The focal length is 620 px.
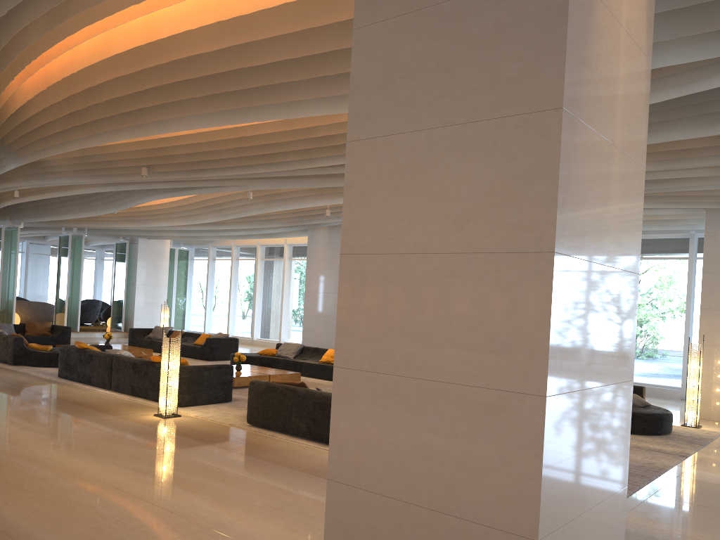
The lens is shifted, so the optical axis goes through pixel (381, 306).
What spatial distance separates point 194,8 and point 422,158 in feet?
11.4

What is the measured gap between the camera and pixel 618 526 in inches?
140

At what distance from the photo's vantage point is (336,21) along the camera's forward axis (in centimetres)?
494

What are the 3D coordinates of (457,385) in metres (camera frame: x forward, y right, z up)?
(2.97, 0.36, -0.38)

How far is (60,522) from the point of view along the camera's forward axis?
4.25 m

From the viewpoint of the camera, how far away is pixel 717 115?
20.1 feet

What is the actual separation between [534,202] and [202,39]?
4281 mm

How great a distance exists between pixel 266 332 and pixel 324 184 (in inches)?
474

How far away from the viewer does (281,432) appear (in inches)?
295

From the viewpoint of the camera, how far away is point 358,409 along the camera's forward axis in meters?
3.34

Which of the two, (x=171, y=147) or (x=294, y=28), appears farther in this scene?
(x=171, y=147)

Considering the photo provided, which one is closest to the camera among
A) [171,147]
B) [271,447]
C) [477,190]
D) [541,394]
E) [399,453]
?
[541,394]

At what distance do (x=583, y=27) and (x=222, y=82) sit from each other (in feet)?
14.4

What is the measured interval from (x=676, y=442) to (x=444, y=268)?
22.0 ft

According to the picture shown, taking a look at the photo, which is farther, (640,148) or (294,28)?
(294,28)

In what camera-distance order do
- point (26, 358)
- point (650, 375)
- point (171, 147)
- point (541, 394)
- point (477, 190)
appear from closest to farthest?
1. point (541, 394)
2. point (477, 190)
3. point (171, 147)
4. point (26, 358)
5. point (650, 375)

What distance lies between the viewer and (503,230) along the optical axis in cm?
285

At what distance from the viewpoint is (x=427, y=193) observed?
10.2 ft

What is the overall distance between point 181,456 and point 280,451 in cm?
102

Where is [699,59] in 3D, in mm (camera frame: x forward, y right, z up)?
(4489, 2292, 1775)

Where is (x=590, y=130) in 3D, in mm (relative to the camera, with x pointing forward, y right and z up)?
(2955, 989, 832)

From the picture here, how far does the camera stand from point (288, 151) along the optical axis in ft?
29.0

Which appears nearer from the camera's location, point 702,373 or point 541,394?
point 541,394
